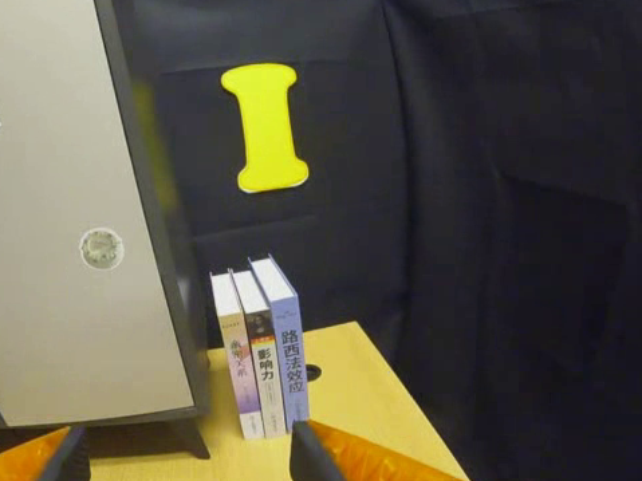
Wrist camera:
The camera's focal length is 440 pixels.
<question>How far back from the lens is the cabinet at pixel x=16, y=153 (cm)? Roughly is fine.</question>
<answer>31</answer>
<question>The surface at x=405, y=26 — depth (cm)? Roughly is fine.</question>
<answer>90</answer>
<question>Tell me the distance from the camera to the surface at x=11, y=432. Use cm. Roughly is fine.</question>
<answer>50</answer>
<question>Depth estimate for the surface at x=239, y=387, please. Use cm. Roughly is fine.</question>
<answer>54</answer>
